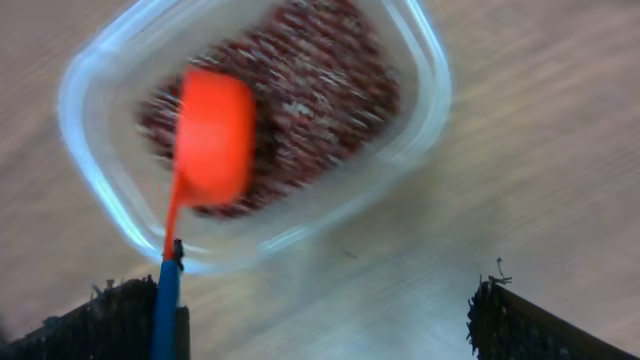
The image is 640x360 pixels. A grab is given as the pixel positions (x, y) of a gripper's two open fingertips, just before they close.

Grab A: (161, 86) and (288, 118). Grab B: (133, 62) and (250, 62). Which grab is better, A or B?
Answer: A

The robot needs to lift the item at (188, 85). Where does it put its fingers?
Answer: [[173, 137], [276, 142]]

